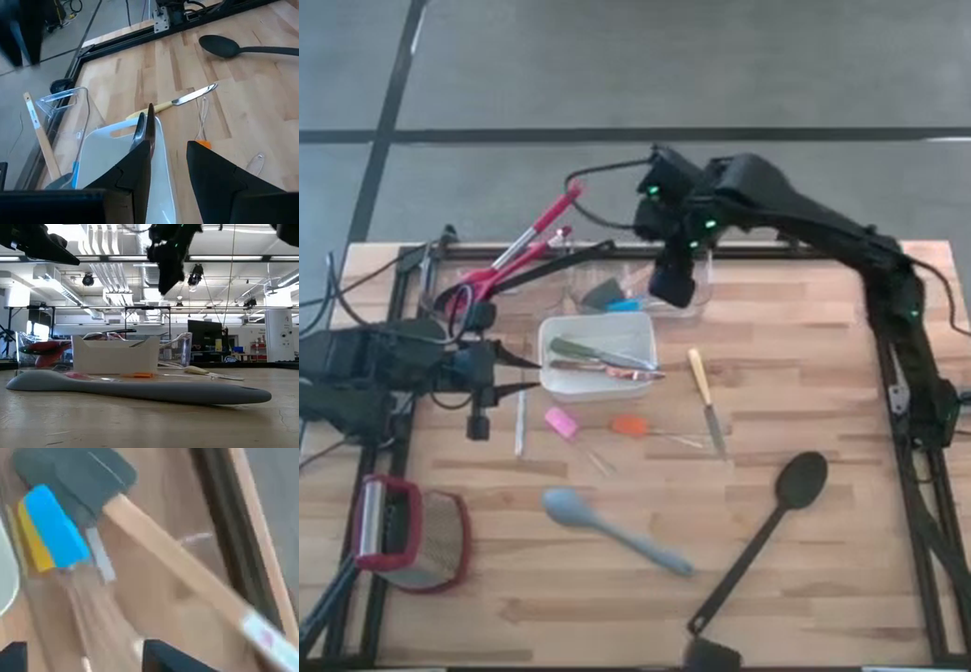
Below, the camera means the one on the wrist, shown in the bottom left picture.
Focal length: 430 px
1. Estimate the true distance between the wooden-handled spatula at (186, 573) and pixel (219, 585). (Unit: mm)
20 millimetres
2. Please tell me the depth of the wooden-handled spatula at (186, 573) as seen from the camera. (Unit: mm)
272 millimetres
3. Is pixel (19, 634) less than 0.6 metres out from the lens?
yes
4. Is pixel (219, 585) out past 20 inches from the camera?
no
